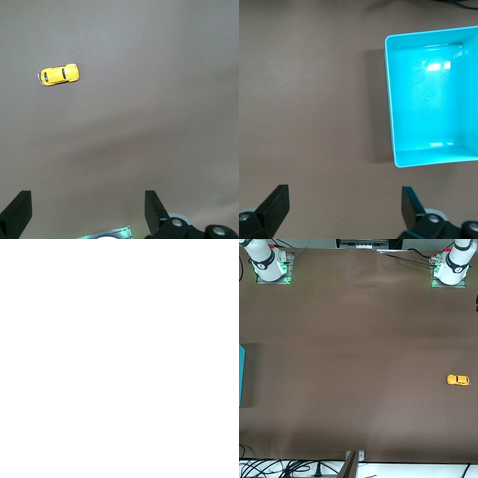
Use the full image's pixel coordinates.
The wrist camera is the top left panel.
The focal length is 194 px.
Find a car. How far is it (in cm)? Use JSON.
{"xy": [59, 74], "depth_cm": 52.5}
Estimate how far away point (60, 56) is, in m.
0.543
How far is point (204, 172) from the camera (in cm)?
64.6
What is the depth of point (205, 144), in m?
0.624
